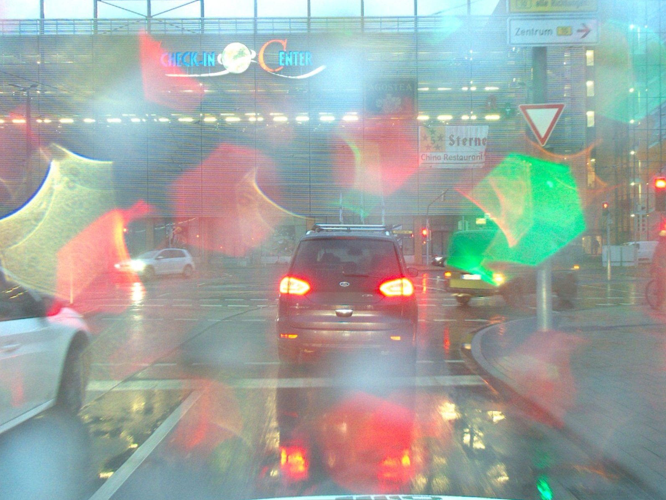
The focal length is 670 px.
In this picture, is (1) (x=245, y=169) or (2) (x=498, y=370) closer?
(2) (x=498, y=370)

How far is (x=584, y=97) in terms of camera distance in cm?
1192

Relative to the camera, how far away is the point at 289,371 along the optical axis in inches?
317

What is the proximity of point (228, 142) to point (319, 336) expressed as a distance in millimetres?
61233

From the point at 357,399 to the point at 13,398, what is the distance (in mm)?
3962

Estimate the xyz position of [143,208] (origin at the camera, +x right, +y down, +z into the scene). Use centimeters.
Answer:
(-1886, -390, 6771)

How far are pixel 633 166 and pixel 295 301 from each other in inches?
284

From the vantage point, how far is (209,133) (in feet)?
221

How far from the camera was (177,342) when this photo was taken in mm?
10914

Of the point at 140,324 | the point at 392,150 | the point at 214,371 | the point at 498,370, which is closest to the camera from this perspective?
the point at 214,371

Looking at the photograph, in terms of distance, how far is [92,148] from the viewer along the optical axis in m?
67.7

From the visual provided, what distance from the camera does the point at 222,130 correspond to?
220ft

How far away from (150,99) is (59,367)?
2596 inches

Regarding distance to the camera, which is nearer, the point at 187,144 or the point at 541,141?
the point at 541,141

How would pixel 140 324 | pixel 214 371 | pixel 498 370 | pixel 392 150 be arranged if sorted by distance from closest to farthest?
pixel 214 371 → pixel 498 370 → pixel 140 324 → pixel 392 150

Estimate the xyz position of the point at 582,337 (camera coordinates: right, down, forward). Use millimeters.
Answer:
(4198, 1410, 11220)

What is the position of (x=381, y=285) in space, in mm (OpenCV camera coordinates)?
(581, 397, 7986)

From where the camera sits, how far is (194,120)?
220 feet

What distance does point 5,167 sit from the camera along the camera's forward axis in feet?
37.6

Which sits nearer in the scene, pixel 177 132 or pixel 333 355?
pixel 333 355

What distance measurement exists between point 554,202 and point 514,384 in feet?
205

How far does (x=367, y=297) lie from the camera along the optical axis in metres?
7.96

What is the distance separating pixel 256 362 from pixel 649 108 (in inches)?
320
